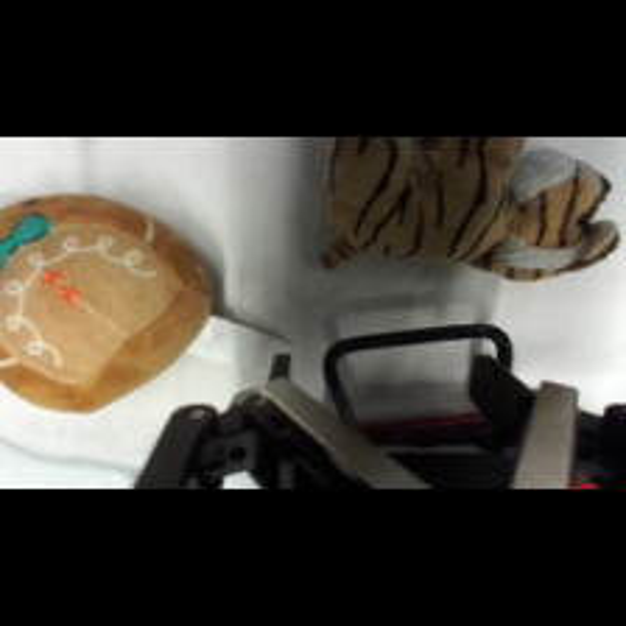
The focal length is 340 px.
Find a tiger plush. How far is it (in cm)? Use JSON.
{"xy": [479, 202], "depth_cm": 14.1}
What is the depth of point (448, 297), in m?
0.211
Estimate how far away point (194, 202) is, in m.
0.195
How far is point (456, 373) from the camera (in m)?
0.222
